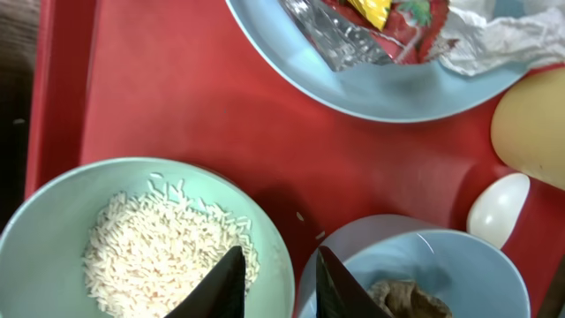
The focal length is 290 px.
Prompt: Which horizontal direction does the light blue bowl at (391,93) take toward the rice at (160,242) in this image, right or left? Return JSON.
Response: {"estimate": "left"}

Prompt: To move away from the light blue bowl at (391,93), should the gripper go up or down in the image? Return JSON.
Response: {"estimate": "down"}

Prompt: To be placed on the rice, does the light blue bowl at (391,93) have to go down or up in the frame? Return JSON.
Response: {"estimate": "down"}

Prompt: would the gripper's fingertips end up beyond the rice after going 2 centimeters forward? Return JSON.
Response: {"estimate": false}

